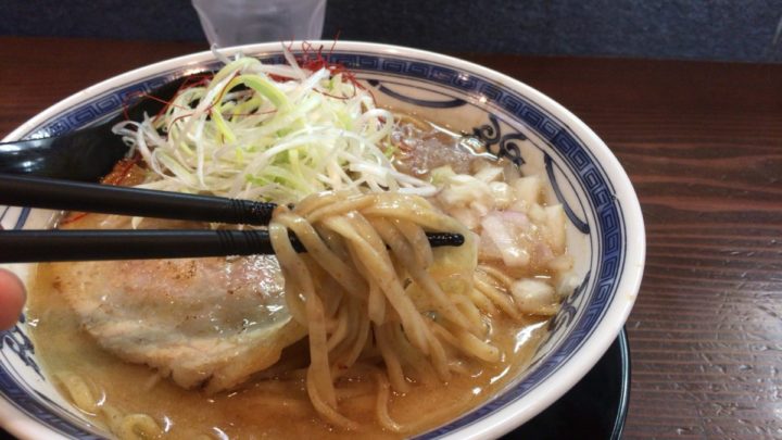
I'm curious how wide the lifted noodle bundle is. I need it in metres.
~0.049 m
Which has more distance from the camera: the chashu pork slice or the shredded white leek?
The shredded white leek
